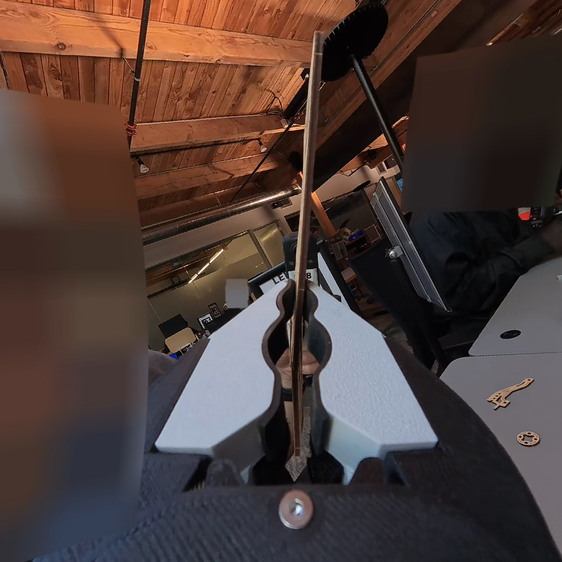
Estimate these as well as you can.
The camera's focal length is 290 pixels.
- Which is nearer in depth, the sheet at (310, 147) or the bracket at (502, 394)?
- the sheet
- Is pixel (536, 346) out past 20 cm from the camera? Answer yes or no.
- yes
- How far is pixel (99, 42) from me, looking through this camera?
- ~245.9 cm
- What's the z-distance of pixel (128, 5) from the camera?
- ~256.9 cm
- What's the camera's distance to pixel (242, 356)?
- ~8.7 cm
